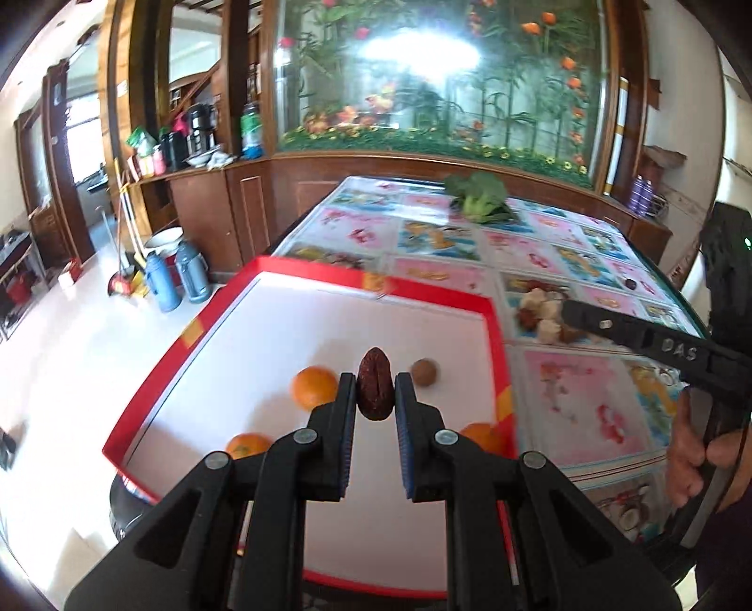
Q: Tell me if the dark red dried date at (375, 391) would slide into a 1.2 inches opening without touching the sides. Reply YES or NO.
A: YES
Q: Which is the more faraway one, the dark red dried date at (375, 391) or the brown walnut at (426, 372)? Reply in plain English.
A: In terms of distance to the camera, between the dark red dried date at (375, 391) and the brown walnut at (426, 372) the larger belongs to the brown walnut.
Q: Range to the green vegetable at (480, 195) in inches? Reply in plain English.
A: The z-distance from the camera to the green vegetable at (480, 195) is 18.4 inches.
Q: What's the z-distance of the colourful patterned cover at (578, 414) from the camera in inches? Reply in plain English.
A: Seen from the camera, the colourful patterned cover at (578, 414) lies at a depth of 7.5 inches.
